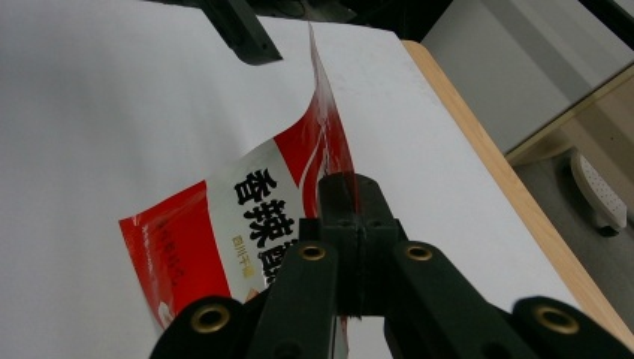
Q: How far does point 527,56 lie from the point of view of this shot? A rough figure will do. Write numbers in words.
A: Forty-nine inches
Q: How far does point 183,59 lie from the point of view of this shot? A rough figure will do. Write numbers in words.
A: Thirteen inches
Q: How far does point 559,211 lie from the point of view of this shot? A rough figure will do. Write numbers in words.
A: Fifty-eight inches
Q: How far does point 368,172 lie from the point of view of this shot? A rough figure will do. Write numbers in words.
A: Thirteen inches
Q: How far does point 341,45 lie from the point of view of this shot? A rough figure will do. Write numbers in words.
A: Eighteen inches
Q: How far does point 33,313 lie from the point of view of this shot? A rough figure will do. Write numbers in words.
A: Seven inches
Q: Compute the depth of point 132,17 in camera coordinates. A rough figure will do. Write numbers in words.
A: Thirteen inches
